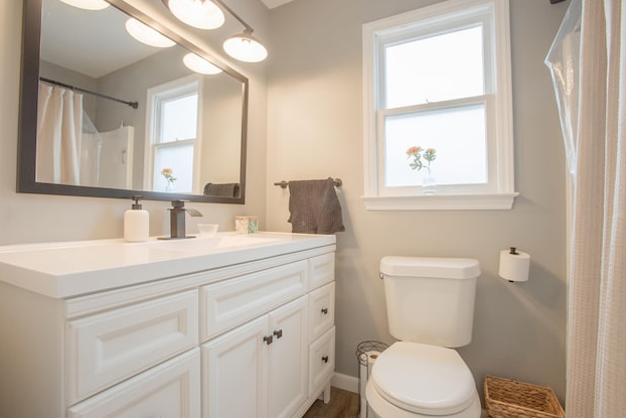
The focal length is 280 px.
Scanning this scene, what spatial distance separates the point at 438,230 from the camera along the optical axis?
150cm

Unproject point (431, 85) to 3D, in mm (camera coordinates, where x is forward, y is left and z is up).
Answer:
(1628, -701, 732)

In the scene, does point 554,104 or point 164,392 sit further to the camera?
point 554,104

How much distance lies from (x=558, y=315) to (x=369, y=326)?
3.00 ft

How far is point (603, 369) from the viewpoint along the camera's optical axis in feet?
1.99

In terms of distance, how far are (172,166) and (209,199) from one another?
276 mm

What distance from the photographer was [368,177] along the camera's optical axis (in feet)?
5.46

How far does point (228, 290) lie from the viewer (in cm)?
88

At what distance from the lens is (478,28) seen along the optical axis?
153 cm

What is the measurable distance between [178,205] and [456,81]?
64.3 inches

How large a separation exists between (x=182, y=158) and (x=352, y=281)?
118cm

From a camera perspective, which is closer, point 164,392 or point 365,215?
point 164,392

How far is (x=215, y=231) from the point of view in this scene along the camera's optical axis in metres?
1.49

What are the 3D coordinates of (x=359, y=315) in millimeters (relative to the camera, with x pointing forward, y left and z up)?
(1675, -287, -654)

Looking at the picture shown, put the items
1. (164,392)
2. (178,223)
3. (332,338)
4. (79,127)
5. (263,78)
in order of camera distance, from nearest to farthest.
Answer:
(164,392) < (79,127) < (178,223) < (332,338) < (263,78)

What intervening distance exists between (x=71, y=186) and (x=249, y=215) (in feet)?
3.18

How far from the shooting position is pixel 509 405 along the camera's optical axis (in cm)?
115

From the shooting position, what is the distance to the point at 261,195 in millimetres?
1974

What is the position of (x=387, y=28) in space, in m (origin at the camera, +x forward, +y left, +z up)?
(1.66, -0.45, 1.08)

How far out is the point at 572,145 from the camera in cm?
101

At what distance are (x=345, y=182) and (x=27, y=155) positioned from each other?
4.62 ft

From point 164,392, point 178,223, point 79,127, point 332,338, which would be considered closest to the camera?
point 164,392

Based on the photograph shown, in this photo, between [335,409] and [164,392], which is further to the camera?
[335,409]
